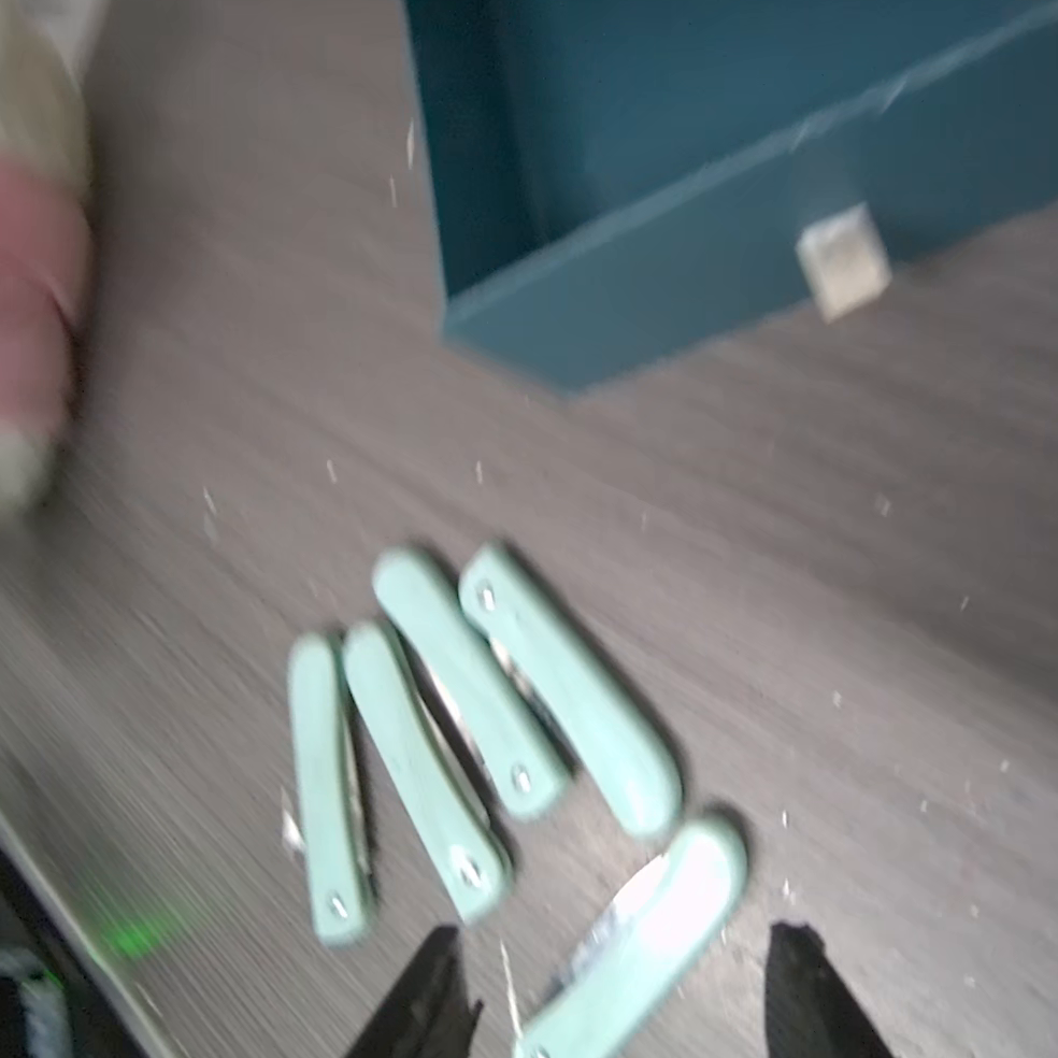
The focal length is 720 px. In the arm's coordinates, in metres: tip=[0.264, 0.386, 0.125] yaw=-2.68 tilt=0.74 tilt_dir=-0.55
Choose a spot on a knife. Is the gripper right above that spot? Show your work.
Knife: at (667, 912)
Going straight down, the gripper lands at: (822, 807)
Offset right in the image ~ -0.042 m
Offset up in the image ~ -0.028 m
Image right, in the arm's axes = (cos(yaw), sin(yaw)) = (cos(-2.68), sin(-2.68)) = (-0.895, -0.445)
Image up, in the arm's axes = (-sin(yaw), cos(yaw)) = (0.445, -0.895)
Move = offset right * image right + offset up * image up = -0.042 * (-0.895, -0.445) + (-0.028) * (0.445, -0.895) = (0.025, 0.044) m
New position = tip + move = (0.264, 0.386) + (0.025, 0.044) = (0.289, 0.430) m
Distance to move = sqrt(0.025**2 + 0.044**2) = 0.051 m
Lined up (within 0.02 m)? 0.051 >= 0.02, so no
